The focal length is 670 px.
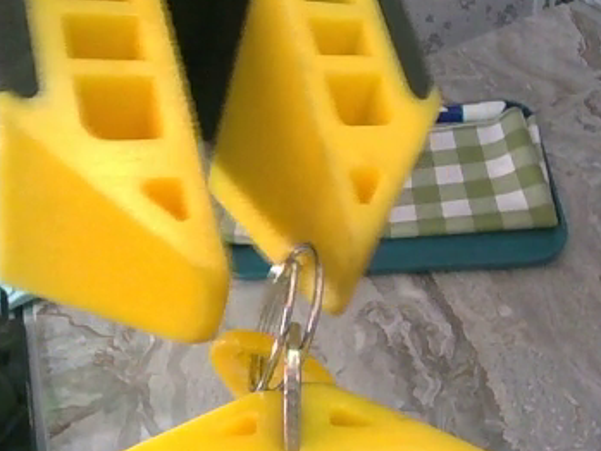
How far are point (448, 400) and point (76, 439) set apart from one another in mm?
282

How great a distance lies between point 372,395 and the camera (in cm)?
50.7

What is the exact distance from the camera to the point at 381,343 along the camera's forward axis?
53.6cm

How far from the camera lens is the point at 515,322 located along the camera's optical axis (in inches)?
20.82

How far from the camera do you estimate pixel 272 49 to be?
0.375 feet

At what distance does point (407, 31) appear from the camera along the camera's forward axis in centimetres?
11.7

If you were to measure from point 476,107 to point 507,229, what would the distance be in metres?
0.165

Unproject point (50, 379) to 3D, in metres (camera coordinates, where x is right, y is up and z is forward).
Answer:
(-0.210, -0.129, 0.570)

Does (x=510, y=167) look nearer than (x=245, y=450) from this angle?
No

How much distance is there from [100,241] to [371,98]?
0.167 ft

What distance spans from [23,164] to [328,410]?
49mm

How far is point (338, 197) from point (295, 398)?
0.029 metres

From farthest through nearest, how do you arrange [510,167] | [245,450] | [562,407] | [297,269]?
[510,167] → [562,407] → [297,269] → [245,450]

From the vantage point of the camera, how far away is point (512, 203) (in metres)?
0.596

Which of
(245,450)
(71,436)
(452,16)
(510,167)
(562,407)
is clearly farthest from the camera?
(452,16)

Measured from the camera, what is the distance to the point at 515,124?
25.94 inches

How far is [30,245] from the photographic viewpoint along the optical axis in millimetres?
91

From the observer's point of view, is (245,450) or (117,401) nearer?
(245,450)

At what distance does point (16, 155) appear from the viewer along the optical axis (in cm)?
8.3

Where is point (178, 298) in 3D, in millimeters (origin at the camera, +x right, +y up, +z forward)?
(-16, -9, 86)

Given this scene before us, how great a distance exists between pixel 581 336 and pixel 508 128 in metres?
0.233

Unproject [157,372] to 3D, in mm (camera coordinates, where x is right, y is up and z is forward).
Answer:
(-117, -119, 557)
